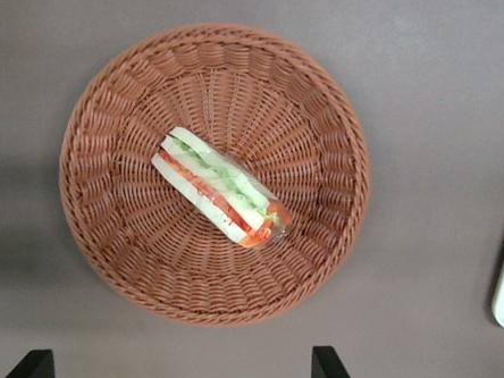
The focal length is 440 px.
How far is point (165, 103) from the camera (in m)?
0.437
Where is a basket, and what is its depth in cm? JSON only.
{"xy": [118, 235], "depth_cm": 45.9}
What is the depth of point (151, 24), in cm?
42.7
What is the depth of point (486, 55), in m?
0.448
